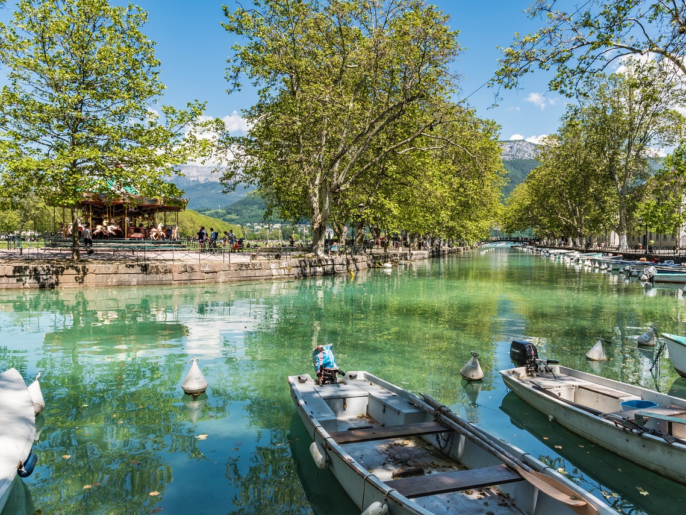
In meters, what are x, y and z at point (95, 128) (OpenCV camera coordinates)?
(-12.10, -6.29, 22.81)

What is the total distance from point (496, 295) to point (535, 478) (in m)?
19.3

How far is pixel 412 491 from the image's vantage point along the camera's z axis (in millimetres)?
4170

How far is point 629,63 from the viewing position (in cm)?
1733

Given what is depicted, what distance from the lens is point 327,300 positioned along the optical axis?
2064 centimetres

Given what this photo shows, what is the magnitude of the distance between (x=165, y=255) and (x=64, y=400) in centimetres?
2417

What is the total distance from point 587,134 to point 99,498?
2147 inches

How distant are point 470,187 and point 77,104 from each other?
31.8 meters

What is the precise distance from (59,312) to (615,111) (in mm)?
50161

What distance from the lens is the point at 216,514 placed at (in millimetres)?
4882

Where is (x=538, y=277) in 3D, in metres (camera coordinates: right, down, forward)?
(14.13, 1.41, 32.75)

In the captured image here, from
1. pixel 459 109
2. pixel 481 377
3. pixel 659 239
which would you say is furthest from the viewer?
pixel 659 239

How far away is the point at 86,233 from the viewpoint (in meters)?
30.1

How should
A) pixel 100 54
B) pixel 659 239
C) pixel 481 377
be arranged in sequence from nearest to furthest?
pixel 481 377
pixel 100 54
pixel 659 239

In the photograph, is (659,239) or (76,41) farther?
(659,239)

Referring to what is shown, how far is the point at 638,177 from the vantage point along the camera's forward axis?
49113mm

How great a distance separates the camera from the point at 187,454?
243 inches

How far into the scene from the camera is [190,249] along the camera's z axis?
35682 mm

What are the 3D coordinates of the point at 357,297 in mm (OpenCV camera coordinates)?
(696, 1894, 21676)

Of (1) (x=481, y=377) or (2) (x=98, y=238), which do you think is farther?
(2) (x=98, y=238)

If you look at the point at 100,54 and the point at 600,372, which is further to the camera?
the point at 100,54

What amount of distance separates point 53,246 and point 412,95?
83.8 ft

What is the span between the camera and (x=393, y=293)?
76.8 feet
